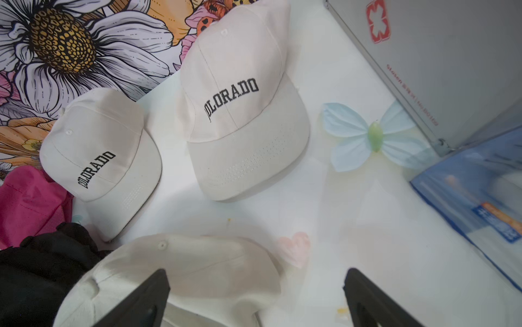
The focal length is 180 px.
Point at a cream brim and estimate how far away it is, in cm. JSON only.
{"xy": [234, 161], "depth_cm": 23.7}
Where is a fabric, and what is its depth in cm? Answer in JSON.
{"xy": [42, 267], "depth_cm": 21.7}
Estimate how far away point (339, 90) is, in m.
0.223
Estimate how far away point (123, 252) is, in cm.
15.9
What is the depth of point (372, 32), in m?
0.182
